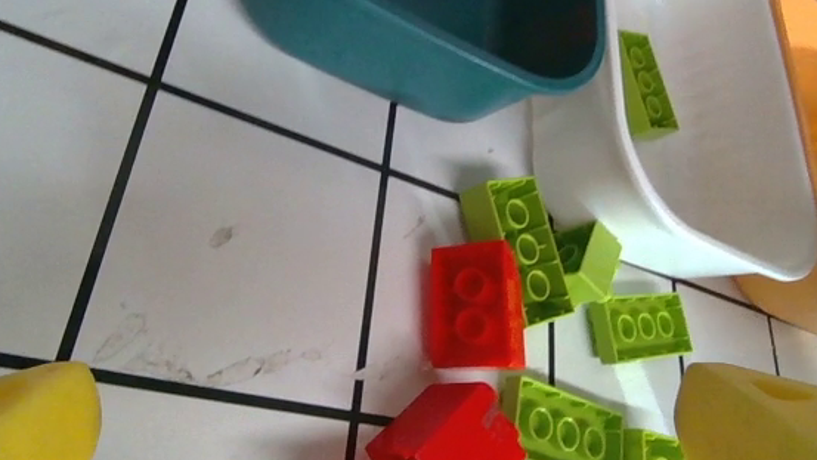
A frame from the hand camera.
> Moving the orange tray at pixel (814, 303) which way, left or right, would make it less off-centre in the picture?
left
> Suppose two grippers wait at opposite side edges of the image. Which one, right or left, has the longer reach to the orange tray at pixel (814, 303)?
left
